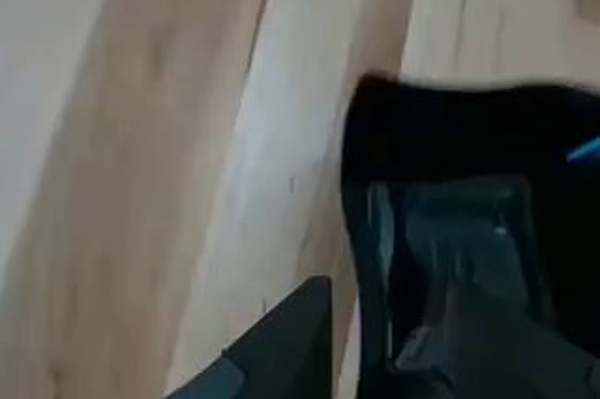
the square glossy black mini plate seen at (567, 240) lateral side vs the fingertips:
Right
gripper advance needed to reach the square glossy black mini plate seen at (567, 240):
6.0 centimetres
